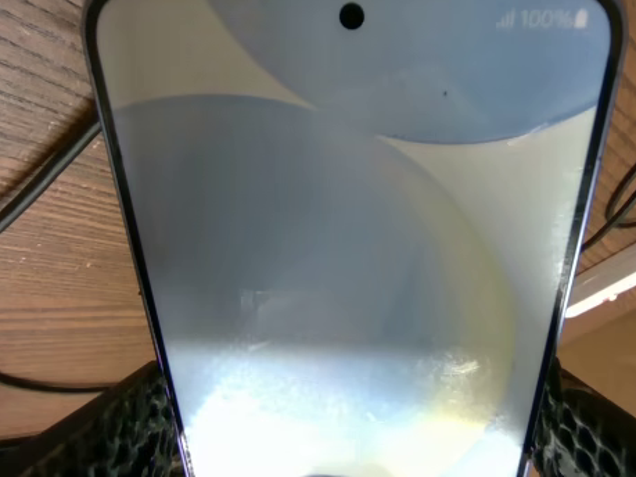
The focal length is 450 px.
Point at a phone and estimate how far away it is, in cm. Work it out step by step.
Position in the image: (355, 121)
Endpoints: (126, 227), (582, 227)
Apparent size = 582 - 126 = 456 px
Actual size ≈ 7.3 cm
Depth = focal length × actual size / apparent size = 450 × 7.3 / 456 = 7.2 cm
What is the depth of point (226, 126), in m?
0.066
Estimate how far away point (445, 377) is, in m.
0.084
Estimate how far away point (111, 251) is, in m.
0.180
